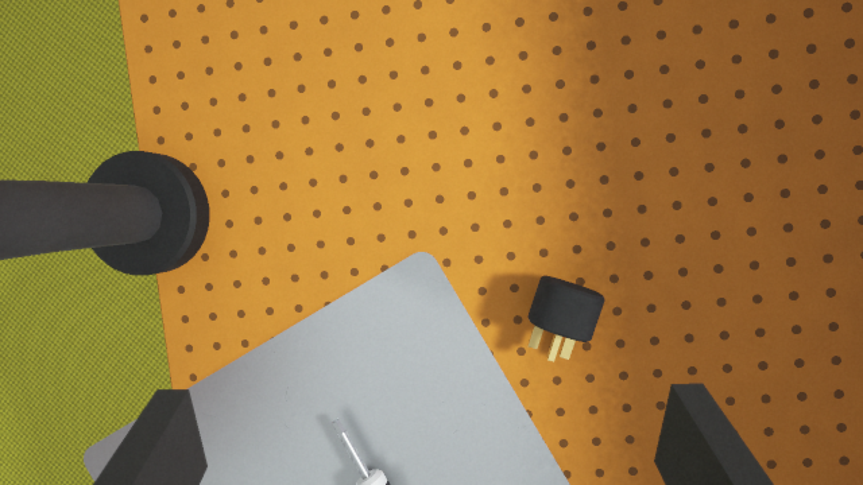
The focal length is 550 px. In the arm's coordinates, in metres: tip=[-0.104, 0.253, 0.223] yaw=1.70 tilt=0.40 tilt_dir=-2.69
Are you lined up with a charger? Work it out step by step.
Charger: at (564, 314)
Where the gripper would land: (484, 257)
Offset right in the image ≈ 0.049 m
Offset up in the image ≈ -0.031 m
Image right, in the arm's axes = (cos(yaw), sin(yaw)) = (cos(1.70), sin(1.70)) = (-0.129, 0.992)
Image up, in the arm's axes = (-sin(yaw), cos(yaw)) = (-0.992, -0.129)
Move = offset right × image right + offset up × image up = 0.049 × (-0.129, 0.992) + (-0.031) × (-0.992, -0.129) = (0.024, 0.053) m
Goal = tip + move = (-0.104, 0.253) + (0.024, 0.053) = (-0.080, 0.306) m
Length of the move = √(0.024² + 0.053²) = 0.058 m
Lined up (within 0.02 m)? 0.058 ≥ 0.02, so no
